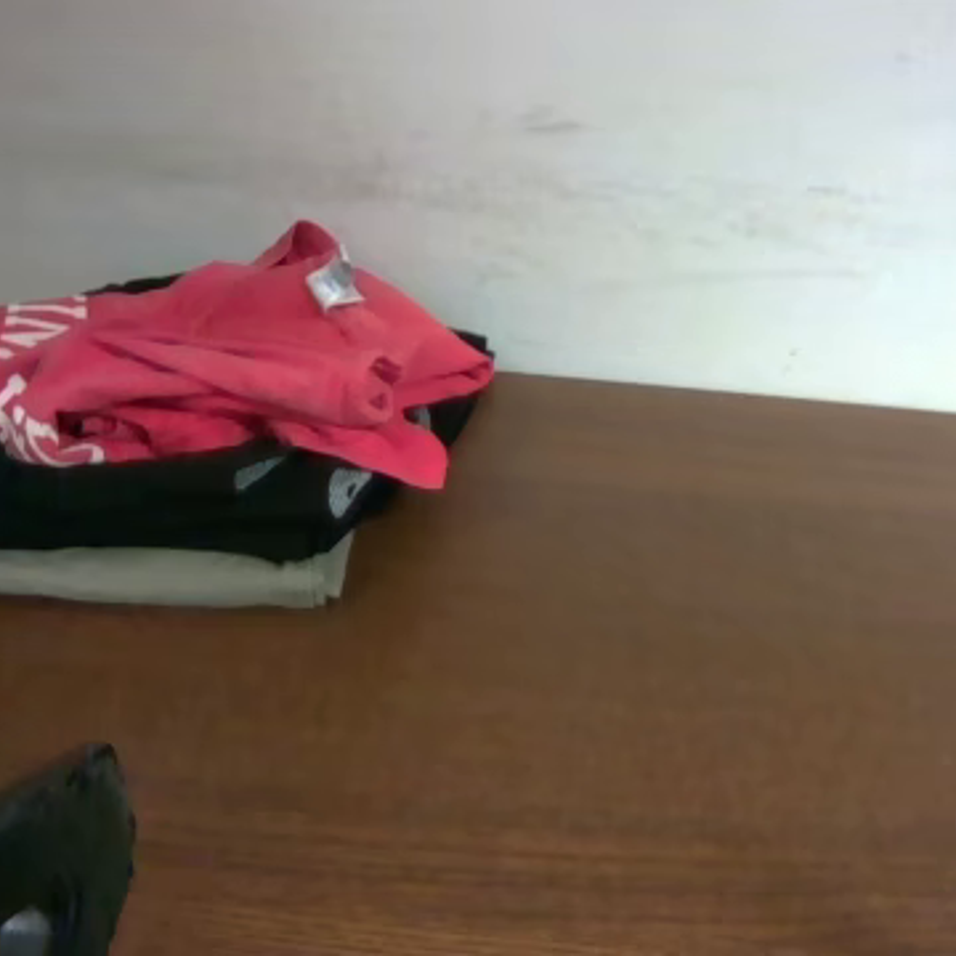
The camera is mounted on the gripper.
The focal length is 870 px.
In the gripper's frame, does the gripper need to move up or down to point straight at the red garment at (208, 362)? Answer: Go down.
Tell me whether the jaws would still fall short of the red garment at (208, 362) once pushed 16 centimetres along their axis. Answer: Yep
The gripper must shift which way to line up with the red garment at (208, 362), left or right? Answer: Left, I think.
